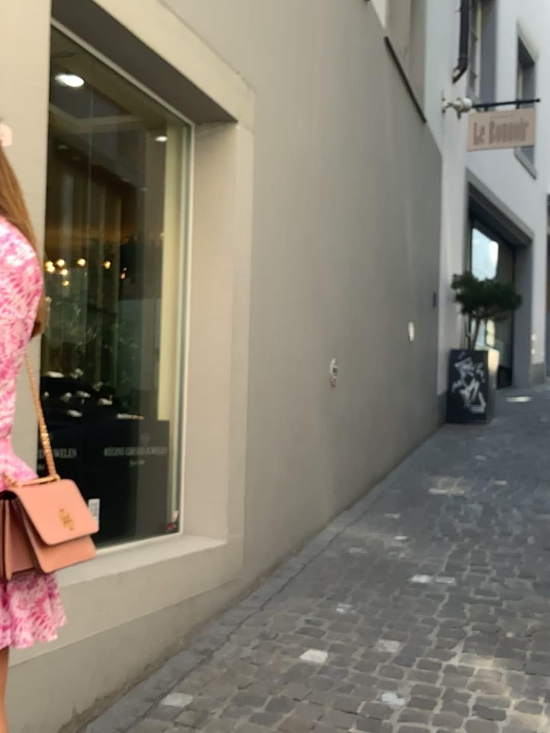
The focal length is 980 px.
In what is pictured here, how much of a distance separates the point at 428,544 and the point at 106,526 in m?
1.62

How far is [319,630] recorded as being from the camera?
3.69 m

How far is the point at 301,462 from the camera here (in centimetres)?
475

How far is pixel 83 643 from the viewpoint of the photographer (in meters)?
2.89

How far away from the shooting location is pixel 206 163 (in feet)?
13.3

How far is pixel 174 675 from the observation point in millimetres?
3232

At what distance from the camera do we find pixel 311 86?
4.89m

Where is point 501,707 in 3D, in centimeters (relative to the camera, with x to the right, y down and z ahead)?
(71, 107, 303)

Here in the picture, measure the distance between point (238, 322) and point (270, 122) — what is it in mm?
973

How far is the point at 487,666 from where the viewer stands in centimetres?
336

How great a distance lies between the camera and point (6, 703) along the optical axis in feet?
8.61

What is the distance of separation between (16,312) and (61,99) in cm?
291

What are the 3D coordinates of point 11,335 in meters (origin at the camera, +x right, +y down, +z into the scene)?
(-0.46, -0.05, 1.72)

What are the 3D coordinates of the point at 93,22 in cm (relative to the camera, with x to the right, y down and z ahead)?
(-58, -110, 316)

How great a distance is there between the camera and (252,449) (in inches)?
169

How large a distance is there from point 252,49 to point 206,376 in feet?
4.66
